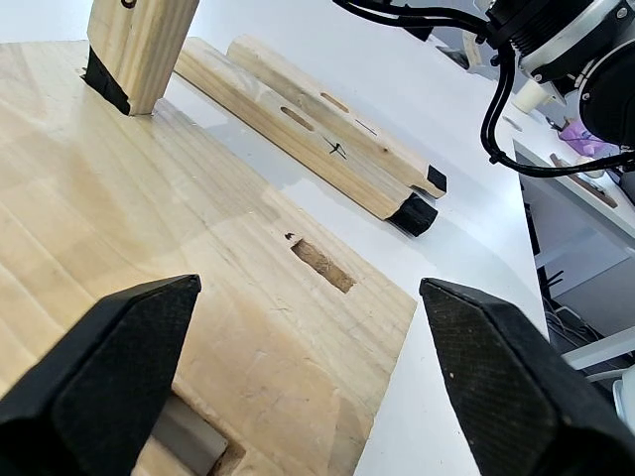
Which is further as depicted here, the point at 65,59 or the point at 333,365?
the point at 65,59

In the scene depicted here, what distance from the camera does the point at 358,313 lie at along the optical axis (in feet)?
0.460

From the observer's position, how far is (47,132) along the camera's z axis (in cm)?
13.6

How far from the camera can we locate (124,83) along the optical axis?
16.1cm

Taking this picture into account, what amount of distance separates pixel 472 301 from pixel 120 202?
5.39 inches

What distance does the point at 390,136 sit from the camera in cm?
29.8

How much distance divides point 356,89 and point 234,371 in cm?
40.2

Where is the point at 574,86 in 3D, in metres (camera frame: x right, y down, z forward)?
(0.168, -0.113, 0.194)

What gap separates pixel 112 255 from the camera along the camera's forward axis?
0.112m

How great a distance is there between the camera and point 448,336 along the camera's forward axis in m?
0.082

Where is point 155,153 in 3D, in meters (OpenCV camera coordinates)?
(-0.085, -0.056, 0.158)

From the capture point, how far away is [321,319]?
0.130 m

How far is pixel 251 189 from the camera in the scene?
0.162 m

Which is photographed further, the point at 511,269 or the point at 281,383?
the point at 511,269

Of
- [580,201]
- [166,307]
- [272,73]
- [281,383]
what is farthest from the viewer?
[580,201]

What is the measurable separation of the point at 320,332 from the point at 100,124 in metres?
0.152

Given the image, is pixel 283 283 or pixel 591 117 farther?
pixel 591 117

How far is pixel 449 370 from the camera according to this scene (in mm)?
81

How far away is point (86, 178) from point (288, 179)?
121mm

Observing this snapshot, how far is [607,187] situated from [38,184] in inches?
41.40

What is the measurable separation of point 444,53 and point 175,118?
1.031 meters

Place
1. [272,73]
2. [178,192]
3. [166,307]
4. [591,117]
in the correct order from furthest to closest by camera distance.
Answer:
[272,73]
[591,117]
[178,192]
[166,307]

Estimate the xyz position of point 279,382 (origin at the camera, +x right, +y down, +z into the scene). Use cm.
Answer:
(-1.3, 4.3, 10.5)
